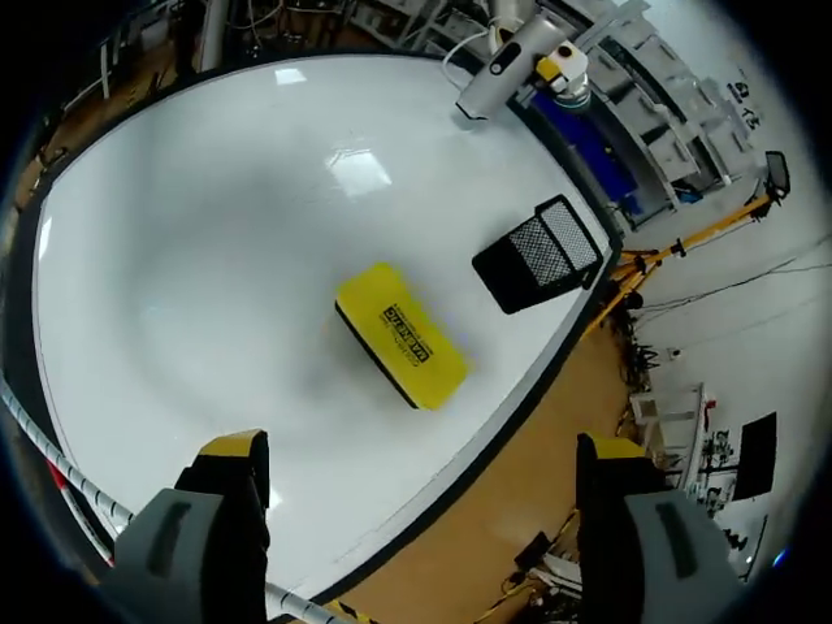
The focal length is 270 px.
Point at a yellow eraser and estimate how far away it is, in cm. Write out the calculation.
Position in the image: (406, 343)
Edge pixels: (356, 275), (448, 398)
Size in the image = √((448 − 356)² + (398 − 275)²) = 154 px
Actual size ≈ 11.1 cm
Distance = focal length × actual size ÷ size in the image = 270 × 11.1 ÷ 154 = 19.5 cm
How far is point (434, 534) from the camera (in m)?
0.894
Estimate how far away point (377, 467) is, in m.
0.184
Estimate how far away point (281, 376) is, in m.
0.173
